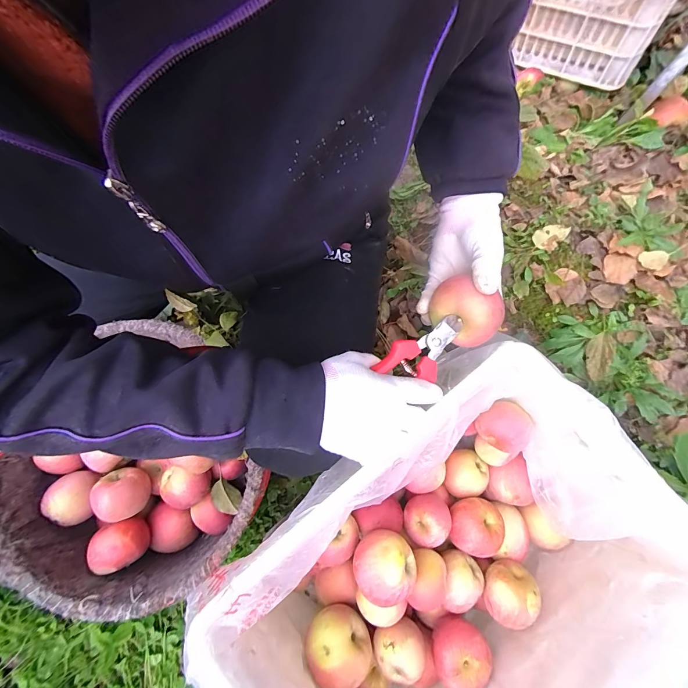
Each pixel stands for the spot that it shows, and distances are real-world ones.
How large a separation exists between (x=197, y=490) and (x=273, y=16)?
1.802 feet

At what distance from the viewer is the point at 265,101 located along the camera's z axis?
0.154m

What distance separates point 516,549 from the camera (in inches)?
19.74

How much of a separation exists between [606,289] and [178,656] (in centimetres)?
91.3

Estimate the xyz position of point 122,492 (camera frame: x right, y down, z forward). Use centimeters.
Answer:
(-32.6, 21.8, 49.1)

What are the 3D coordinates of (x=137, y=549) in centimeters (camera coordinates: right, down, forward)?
(-29.7, 29.6, 48.1)

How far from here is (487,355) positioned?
39.9 cm

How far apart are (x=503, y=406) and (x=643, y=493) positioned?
0.171 metres

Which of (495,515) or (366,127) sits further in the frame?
(495,515)

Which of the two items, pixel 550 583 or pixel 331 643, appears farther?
pixel 550 583

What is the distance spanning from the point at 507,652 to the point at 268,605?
343 millimetres

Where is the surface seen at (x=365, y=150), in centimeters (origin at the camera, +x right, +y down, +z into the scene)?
(1.3, -11.6, 20.1)

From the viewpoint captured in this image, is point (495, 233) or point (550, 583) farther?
point (550, 583)

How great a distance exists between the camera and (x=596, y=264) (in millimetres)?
563

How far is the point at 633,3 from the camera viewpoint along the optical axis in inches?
22.89

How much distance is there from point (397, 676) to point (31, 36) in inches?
25.85

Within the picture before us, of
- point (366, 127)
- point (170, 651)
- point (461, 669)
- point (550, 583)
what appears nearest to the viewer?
point (366, 127)

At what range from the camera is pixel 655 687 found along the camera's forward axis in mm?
322

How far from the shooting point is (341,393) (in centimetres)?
27.2

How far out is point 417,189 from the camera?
0.642 meters

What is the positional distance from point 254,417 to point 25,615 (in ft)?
2.132

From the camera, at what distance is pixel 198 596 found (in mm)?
355

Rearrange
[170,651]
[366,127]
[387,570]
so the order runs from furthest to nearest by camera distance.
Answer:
1. [170,651]
2. [387,570]
3. [366,127]
